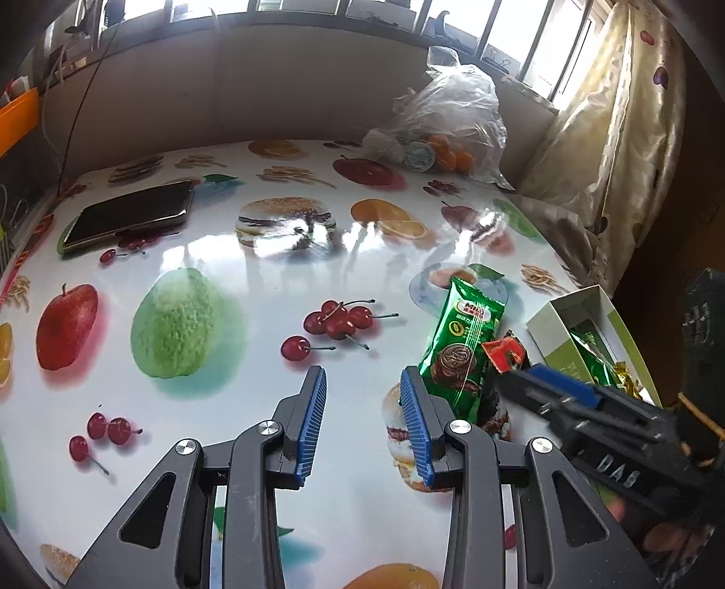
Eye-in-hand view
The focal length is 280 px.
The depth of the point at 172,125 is 0.288 metres.
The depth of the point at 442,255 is 0.263 metres.
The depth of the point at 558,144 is 0.478 metres.
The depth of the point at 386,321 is 0.199 metres.
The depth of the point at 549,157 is 0.506 metres.
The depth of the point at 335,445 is 0.140 metres.
